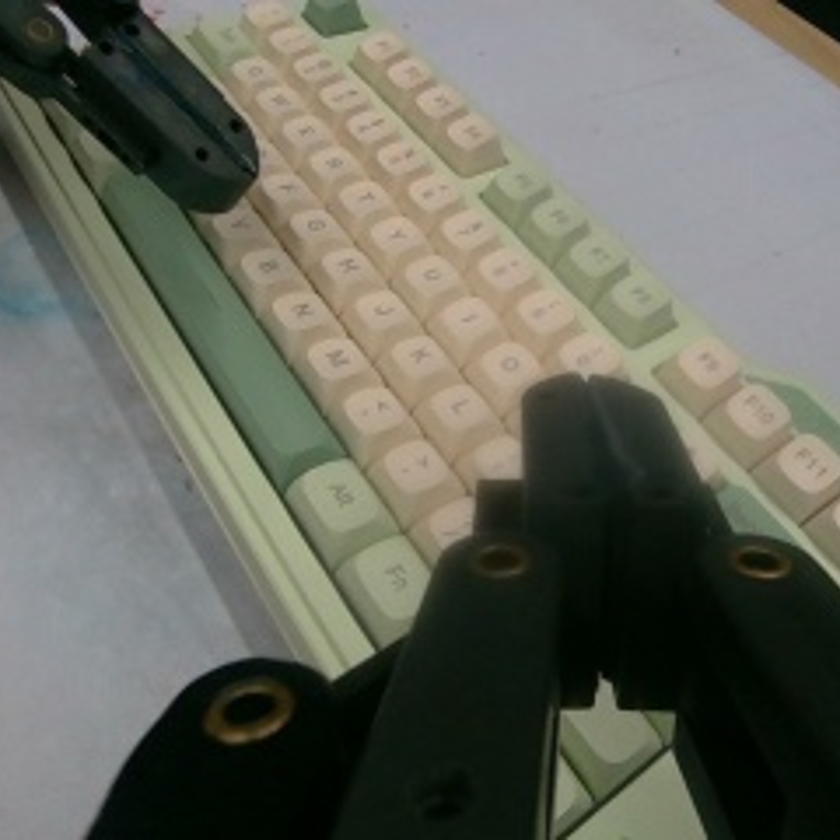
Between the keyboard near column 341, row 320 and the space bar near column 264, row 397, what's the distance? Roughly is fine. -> Around 4 cm.
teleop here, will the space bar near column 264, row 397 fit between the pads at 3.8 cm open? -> Yes.
